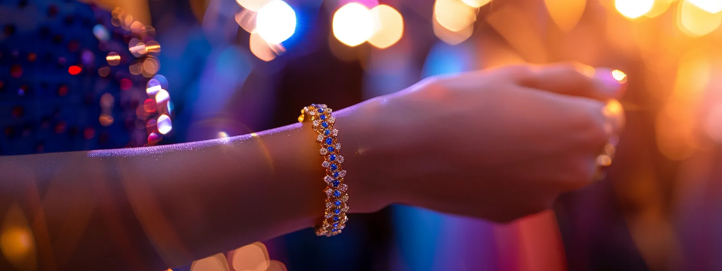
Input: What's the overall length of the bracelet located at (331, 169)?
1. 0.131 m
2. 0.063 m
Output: 2
